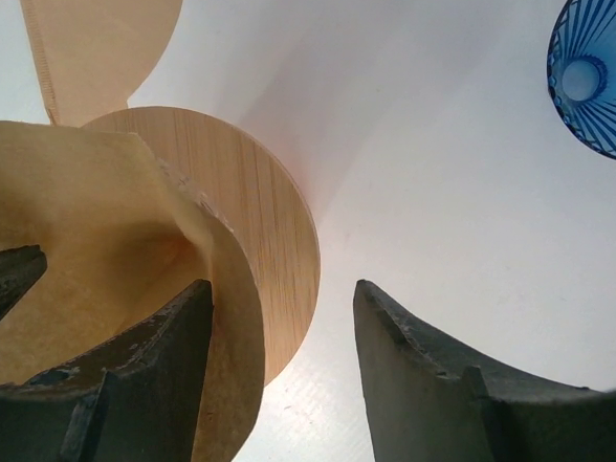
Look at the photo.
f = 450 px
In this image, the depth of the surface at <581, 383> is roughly 31.0 cm.
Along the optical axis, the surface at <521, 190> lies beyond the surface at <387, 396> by 19.0 cm.
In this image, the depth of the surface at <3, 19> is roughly 29.4 cm.
